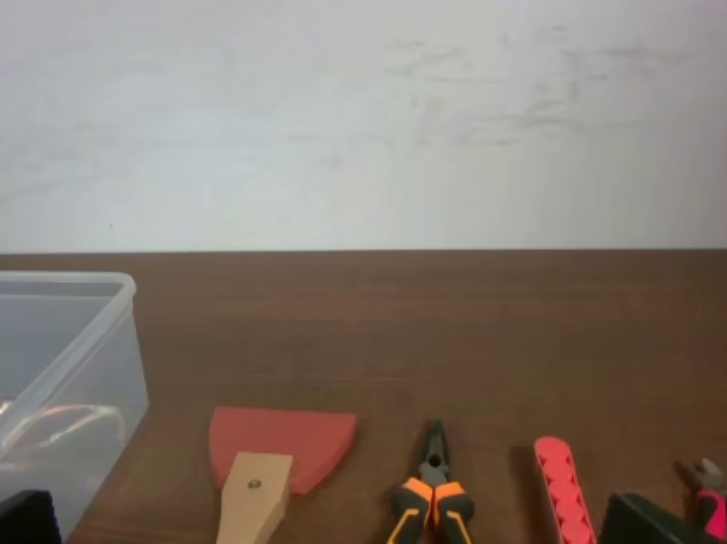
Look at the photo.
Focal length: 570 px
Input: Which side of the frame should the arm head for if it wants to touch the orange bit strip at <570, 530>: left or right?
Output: right
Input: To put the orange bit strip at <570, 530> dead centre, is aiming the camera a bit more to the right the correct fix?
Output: yes
